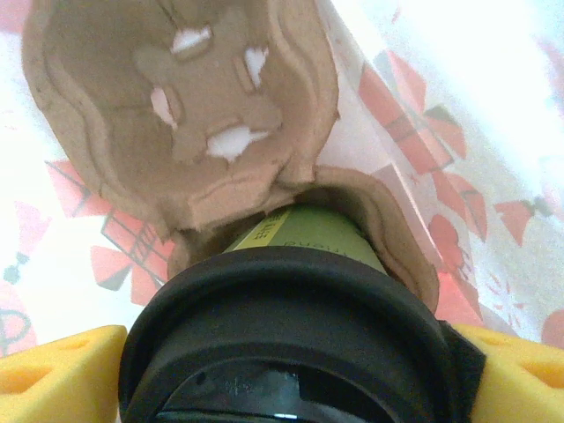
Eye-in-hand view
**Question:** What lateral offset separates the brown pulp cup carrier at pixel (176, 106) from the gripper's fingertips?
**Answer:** 5.5 centimetres left.

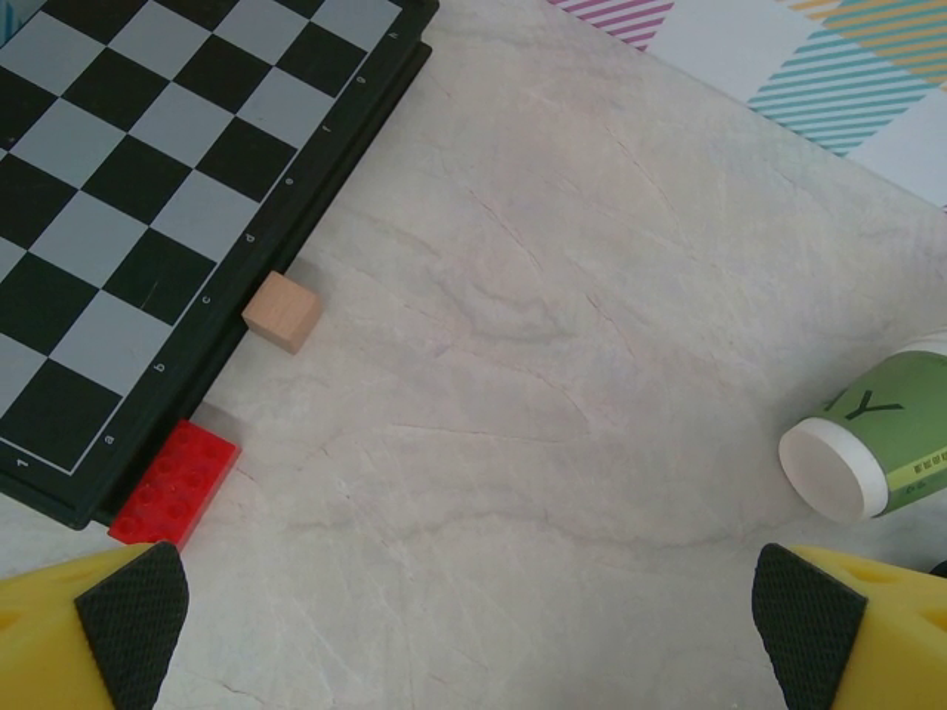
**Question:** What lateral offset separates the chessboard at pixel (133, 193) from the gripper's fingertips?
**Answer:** 17.2 centimetres left.

